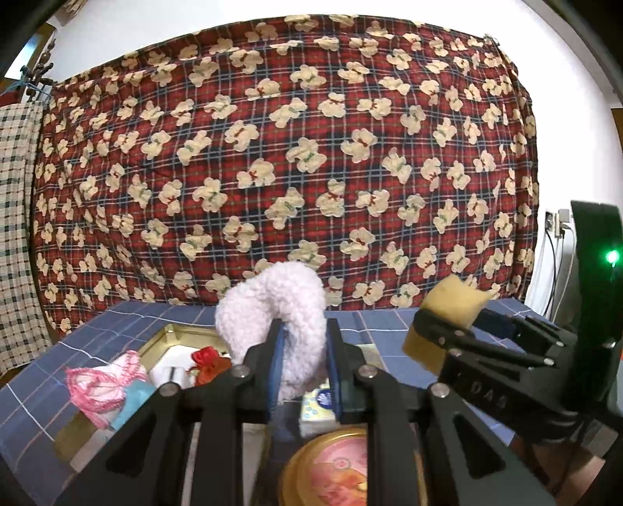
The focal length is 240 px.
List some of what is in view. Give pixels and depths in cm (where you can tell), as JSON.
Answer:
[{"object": "gold-rimmed box", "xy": [164, 339], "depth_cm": 31.6}, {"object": "sponge", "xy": [448, 308], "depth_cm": 14.3}, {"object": "round gold tin lid", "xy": [331, 467], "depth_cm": 12.6}, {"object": "pink-edged cloth", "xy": [103, 383]}, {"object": "red plaid bear-print blanket", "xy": [292, 156], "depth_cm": 42.9}, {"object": "red fabric pouch", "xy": [208, 364]}]

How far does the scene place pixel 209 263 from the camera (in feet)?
1.584

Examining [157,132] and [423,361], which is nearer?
[423,361]

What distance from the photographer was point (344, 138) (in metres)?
0.421

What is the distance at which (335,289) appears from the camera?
52.5 cm

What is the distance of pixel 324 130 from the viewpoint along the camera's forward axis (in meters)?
0.416

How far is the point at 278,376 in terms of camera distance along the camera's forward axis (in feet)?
0.293

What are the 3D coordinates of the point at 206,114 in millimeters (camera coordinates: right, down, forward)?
(-216, -334, 414)

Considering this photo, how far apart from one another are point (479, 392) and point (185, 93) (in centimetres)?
66.5

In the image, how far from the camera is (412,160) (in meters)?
0.451

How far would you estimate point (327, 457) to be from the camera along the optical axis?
0.446ft

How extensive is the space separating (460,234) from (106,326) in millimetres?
855

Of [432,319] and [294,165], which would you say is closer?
[432,319]

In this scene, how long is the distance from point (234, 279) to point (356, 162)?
0.353 m

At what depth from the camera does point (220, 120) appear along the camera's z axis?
0.415 meters

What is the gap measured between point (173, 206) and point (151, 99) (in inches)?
12.29

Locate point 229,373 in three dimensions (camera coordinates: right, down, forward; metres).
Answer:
(-0.026, 0.037, 0.074)

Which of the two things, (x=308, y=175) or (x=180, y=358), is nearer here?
(x=180, y=358)
